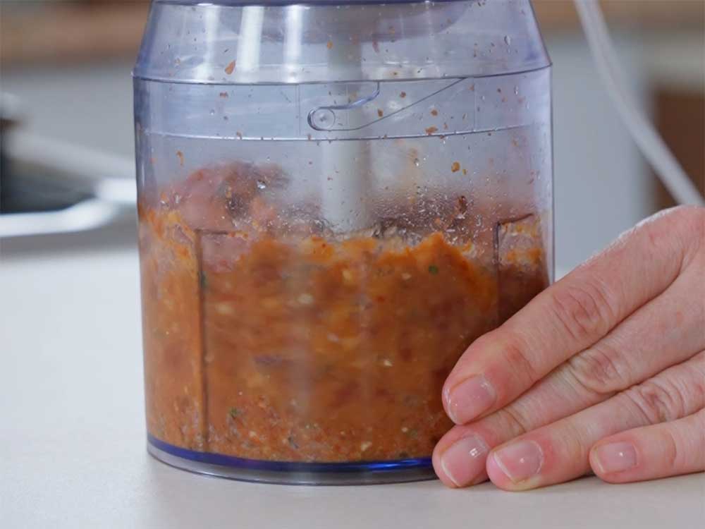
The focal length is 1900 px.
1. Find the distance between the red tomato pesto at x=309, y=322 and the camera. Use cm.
51.5 centimetres
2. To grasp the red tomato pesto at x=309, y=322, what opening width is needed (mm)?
106 millimetres
